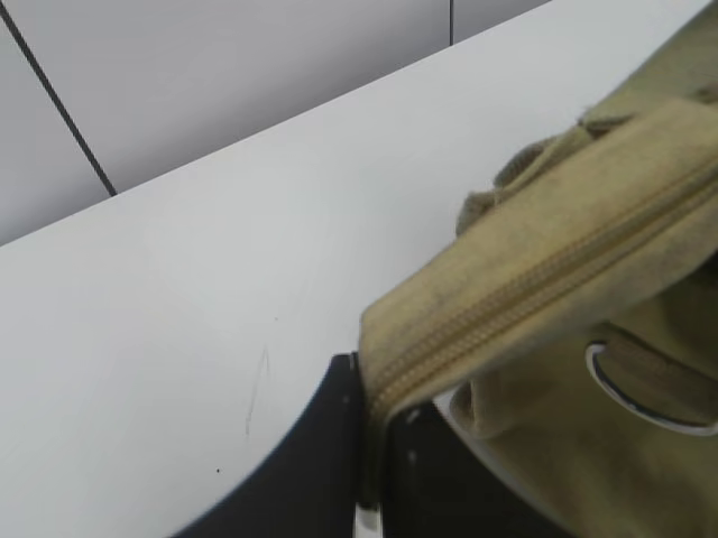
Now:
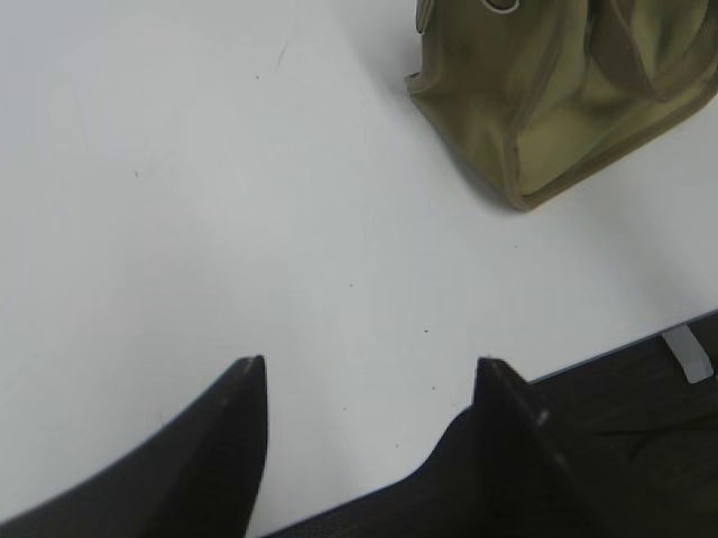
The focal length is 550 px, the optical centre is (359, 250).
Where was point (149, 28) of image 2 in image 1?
[76, 366]
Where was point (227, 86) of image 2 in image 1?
[195, 448]
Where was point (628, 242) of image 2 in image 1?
out of view
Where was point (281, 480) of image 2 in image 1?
out of view
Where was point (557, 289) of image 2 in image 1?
out of view
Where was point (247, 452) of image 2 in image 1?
on the gripper
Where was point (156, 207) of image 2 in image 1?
out of view
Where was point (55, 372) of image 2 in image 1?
out of view
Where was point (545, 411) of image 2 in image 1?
on the gripper
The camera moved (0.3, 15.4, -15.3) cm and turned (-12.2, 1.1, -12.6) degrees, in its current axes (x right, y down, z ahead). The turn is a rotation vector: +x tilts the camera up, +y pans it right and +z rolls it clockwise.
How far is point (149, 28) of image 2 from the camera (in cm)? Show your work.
Same point in image 1: (76, 366)
Lens distortion: small
Corrected for the turn = (76, 366) rotated by (12.2, -1.1, 12.6) degrees = (60, 183)
Parallax in y = 183 - 28 = 155 px
Pixels from centre = 183 - 250 = -67 px
Depth = (focal length * move down - pixels from centre * move ahead) / parallax = (550 * 15.4 - (-67) * (-15.3)) / 155 = (8470 - 1025.1) / 155 = 7444.9 / 155 = 48.0 cm
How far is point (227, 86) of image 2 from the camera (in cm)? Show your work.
Same point in image 1: (195, 448)
Lens distortion: small
Corrected for the turn = (195, 448) rotated by (12.2, -1.1, 12.6) degrees = (166, 286)
Parallax in y = 286 - 86 = 200 px
Pixels from centre = 286 - 250 = 36 px
Depth = (focal length * move down - pixels from centre * move ahead) / parallax = (550 * 15.4 - 36 * (-15.3)) / 200 = (8470 - (-550.8)) / 200 = 9020.8 / 200 = 45.1 cm
